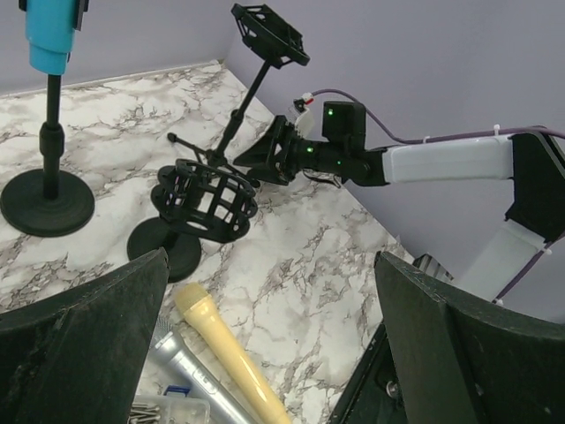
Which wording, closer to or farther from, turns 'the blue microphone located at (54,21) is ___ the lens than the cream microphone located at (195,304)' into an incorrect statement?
farther from

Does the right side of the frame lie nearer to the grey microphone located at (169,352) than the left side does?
no

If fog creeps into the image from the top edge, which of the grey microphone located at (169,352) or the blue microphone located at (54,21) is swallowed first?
the blue microphone

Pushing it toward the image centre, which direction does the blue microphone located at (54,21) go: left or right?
right

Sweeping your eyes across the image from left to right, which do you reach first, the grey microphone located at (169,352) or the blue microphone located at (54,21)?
the blue microphone

